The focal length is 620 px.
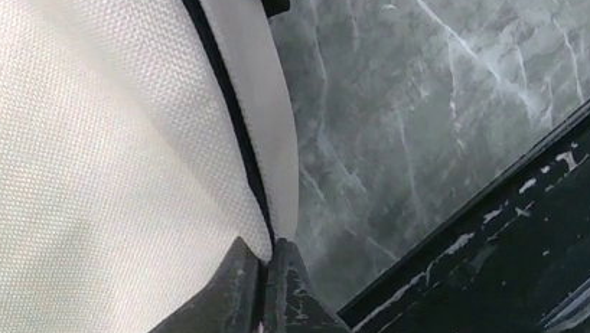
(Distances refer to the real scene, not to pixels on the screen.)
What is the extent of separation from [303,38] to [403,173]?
7.1 centimetres

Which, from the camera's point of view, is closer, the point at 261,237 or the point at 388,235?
the point at 261,237

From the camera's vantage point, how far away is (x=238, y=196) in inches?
6.18

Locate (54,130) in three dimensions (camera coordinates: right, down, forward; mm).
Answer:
(-85, -13, 220)

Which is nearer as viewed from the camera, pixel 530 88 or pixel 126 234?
pixel 126 234

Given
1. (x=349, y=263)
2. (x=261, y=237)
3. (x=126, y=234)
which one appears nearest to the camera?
(x=261, y=237)

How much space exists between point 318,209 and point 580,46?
13.6 centimetres

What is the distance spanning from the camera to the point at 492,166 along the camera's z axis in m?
0.273

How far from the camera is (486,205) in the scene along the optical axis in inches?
10.84

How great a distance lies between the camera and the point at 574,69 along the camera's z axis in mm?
274

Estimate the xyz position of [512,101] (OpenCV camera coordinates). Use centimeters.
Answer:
(9.4, -2.8, 27.0)

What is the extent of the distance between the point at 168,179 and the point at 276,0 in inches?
3.17

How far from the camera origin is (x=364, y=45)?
25.3 cm

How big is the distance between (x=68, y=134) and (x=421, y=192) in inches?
5.70

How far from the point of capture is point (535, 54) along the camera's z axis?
0.269 metres

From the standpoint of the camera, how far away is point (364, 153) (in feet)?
0.854

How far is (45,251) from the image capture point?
22.9cm

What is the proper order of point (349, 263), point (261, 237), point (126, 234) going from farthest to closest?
point (349, 263) → point (126, 234) → point (261, 237)

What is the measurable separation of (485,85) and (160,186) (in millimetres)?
143

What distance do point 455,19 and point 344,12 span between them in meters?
0.048

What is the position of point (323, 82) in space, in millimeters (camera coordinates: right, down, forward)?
(12, -34, 252)

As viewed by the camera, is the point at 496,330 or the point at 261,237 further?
the point at 496,330

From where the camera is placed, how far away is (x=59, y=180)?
0.225m
